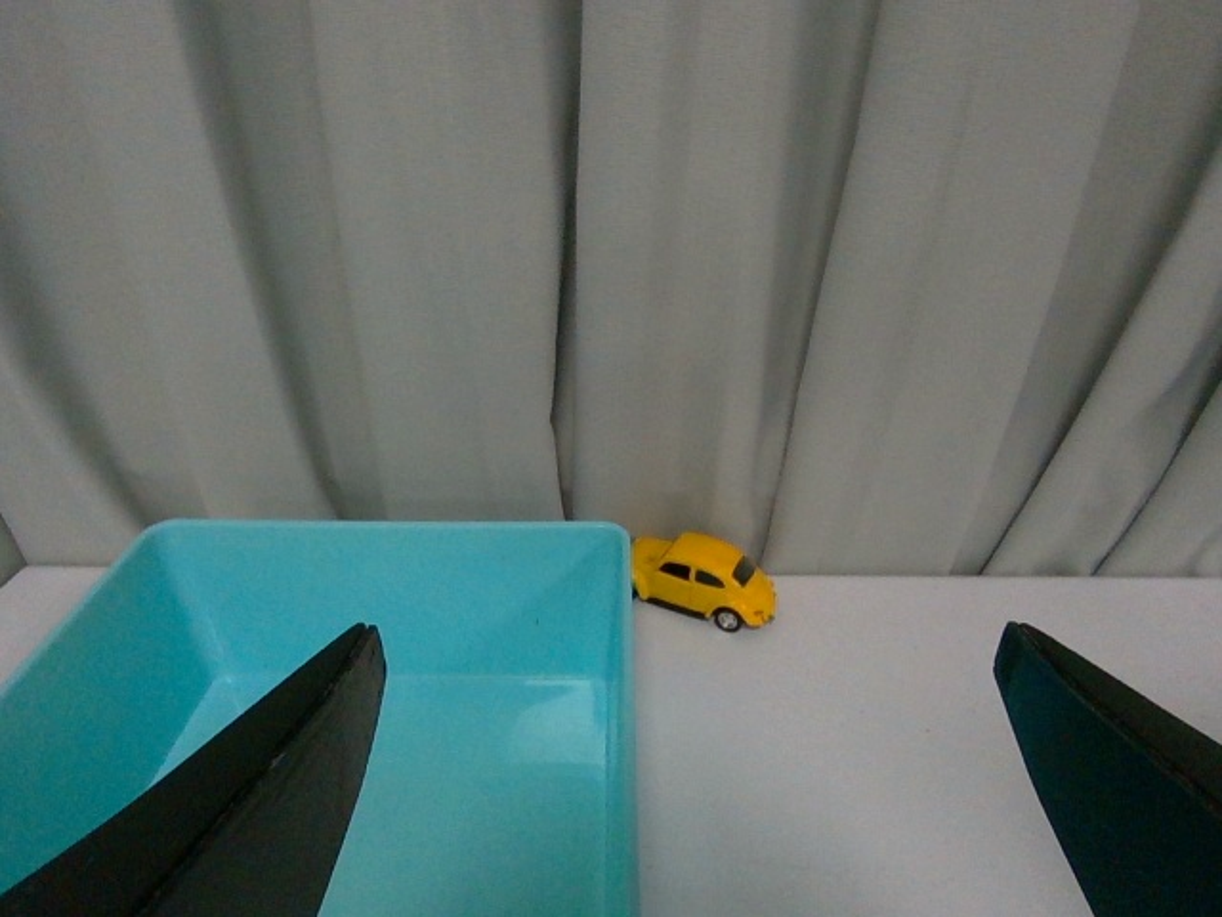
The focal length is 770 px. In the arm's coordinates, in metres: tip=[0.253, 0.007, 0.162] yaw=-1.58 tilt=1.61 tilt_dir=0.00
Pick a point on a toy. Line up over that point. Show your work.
Toy: pixel (705, 583)
Going straight down, the gripper lands: below the image
Gap right in the image ≈ 0.051 m
Gap up in the image ≈ 0.292 m
Image right, in the arm's axes = (cos(yaw), sin(yaw)) = (cos(-1.58), sin(-1.58)) = (-0.009, -1.000)
Image up, in the arm's axes = (-sin(yaw), cos(yaw)) = (1.000, -0.009)
Move = gap right * image right + gap up * image up = 0.051 * (-0.009, -1.000) + 0.292 * (1.000, -0.009) = (0.292, -0.054) m
Goal = tip + move = (0.253, 0.007) + (0.292, -0.054) = (0.545, -0.047) m
Length of the move = sqrt(0.292^2 + (-0.054)^2) = 0.297 m
Lined up already (within 0.02 m)? 0.297 >= 0.02, so no
